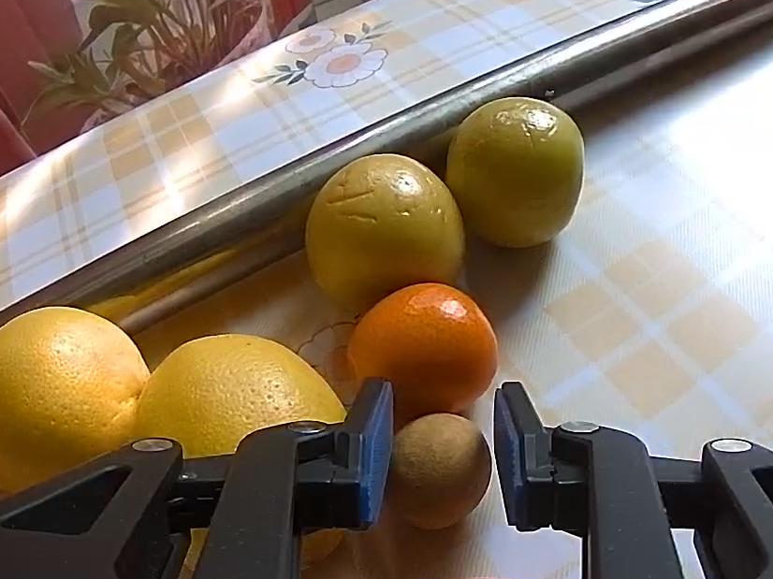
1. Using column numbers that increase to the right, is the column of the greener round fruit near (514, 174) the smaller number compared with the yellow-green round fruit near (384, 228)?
no
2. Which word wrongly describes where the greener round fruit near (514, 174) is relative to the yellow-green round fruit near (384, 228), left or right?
left
